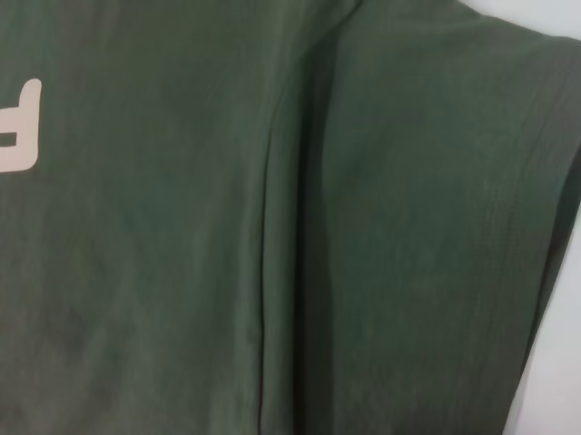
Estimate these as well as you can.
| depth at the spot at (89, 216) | 25.5 centimetres |
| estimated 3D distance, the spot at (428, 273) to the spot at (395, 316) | 2.0 centimetres |
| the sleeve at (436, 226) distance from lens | 20.7 centimetres |
